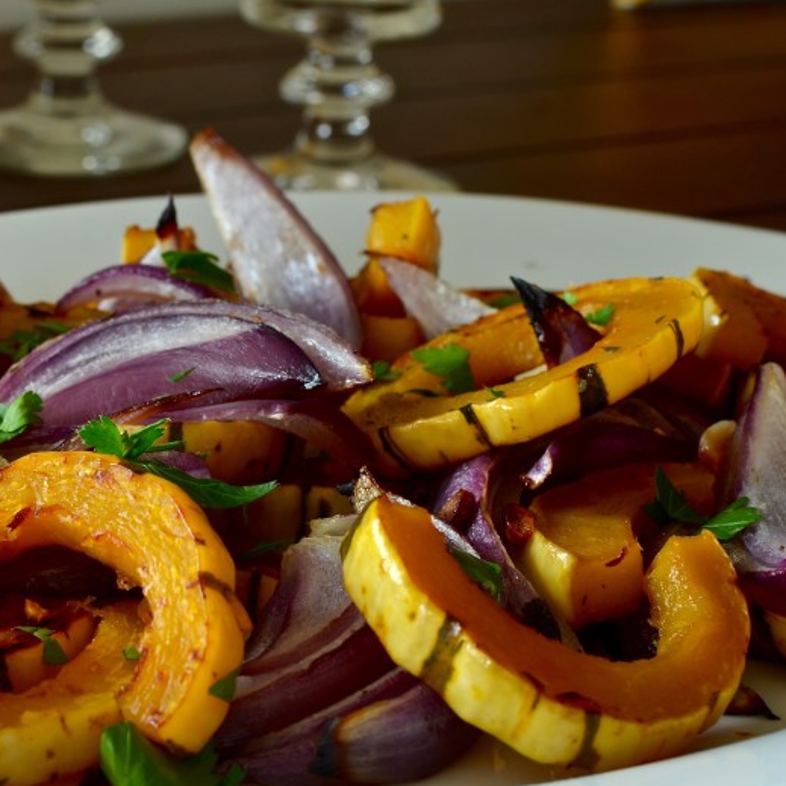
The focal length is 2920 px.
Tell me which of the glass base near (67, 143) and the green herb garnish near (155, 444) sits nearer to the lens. green herb garnish
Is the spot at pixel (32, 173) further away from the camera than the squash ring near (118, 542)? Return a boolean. true
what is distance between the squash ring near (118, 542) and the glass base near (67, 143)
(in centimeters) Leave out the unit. 47.5
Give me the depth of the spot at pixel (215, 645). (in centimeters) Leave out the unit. 48.7
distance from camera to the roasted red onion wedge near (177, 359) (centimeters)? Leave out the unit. 56.0
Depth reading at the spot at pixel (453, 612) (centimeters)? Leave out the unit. 48.4
